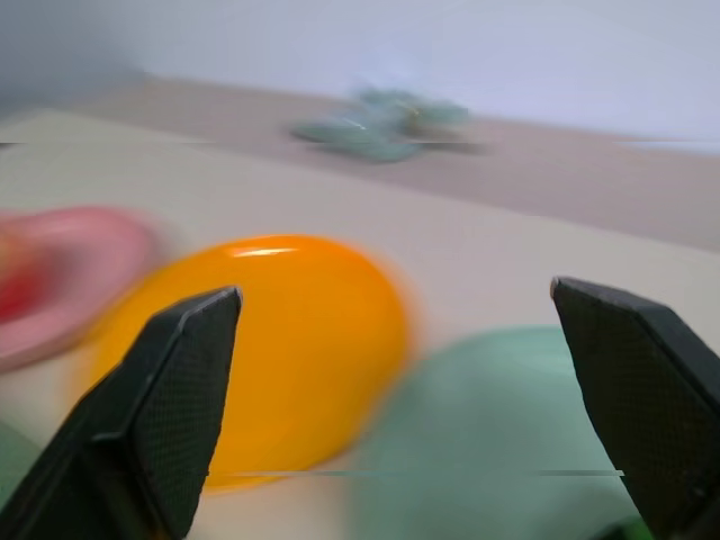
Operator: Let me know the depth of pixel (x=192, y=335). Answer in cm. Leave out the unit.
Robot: 7
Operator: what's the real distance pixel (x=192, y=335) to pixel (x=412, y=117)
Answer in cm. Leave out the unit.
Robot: 52
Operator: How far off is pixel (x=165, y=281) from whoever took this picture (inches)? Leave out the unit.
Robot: 13
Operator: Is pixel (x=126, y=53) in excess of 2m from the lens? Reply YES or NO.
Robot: NO
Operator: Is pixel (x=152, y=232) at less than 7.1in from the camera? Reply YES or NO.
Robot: NO
